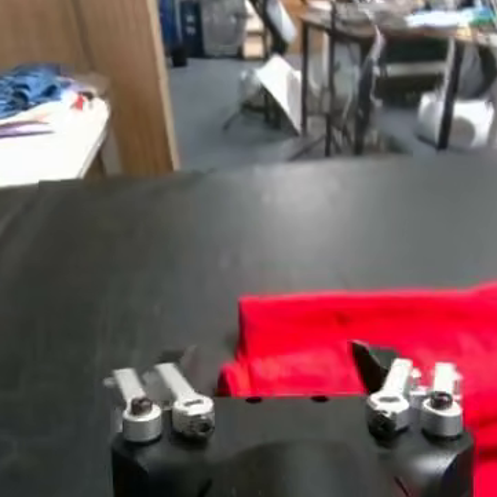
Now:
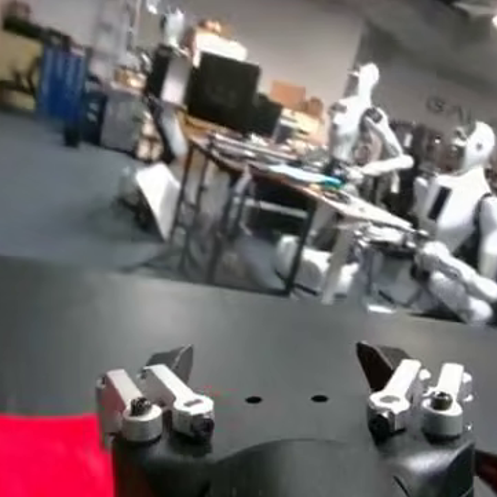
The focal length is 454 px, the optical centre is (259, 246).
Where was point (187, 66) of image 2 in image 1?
out of view
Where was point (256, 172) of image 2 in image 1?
[391, 33]
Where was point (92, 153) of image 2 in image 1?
[202, 67]
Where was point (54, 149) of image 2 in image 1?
[168, 73]
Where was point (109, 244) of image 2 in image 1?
[251, 150]
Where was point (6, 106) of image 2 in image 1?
hidden
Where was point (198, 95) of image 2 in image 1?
out of view
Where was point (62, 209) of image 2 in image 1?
[198, 129]
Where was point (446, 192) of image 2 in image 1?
out of view
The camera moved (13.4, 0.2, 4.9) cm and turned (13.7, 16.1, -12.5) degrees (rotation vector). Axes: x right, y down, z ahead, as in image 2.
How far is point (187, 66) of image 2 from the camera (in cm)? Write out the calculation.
Same point in image 1: out of view, so can't triangulate
Depth by eye ≈ 291.2 cm
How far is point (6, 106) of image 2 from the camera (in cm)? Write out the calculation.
Same point in image 1: hidden, so can't triangulate
Depth by eye ≈ 641.0 cm
